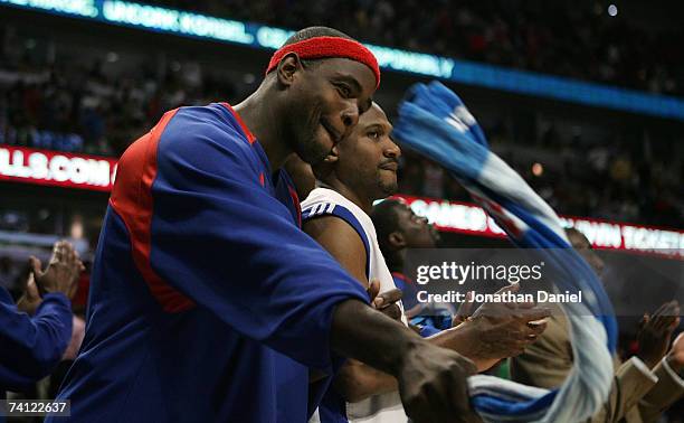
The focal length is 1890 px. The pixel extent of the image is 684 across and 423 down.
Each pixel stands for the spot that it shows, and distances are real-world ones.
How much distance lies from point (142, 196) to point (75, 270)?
3578 millimetres

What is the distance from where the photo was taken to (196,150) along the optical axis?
3092 mm

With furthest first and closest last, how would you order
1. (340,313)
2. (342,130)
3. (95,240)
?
(95,240) > (342,130) > (340,313)

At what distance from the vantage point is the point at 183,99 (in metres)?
32.0

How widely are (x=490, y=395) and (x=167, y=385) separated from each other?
3.14 ft

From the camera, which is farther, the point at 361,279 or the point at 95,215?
the point at 95,215

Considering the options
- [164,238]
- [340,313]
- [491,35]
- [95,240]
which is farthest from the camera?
[491,35]

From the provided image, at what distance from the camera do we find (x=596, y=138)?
4806cm

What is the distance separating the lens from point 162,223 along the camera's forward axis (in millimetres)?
3043

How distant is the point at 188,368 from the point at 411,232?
15.1 ft

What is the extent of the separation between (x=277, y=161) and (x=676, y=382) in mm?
1738

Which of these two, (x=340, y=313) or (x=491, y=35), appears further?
(x=491, y=35)

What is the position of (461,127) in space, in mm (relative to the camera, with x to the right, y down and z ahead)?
(187, -133, 2969)

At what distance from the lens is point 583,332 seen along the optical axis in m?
2.58

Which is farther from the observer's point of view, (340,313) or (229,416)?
(229,416)

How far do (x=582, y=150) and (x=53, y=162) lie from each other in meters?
19.0

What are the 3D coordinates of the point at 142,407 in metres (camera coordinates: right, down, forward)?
(-0.35, 0.34, 3.27)

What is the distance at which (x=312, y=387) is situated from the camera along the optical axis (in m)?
4.21

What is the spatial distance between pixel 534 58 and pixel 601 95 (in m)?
1.72

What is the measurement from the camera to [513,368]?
502 centimetres

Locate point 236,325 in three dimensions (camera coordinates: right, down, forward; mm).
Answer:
(-157, 169, 2803)

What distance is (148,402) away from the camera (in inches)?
129

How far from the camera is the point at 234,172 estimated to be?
304 centimetres
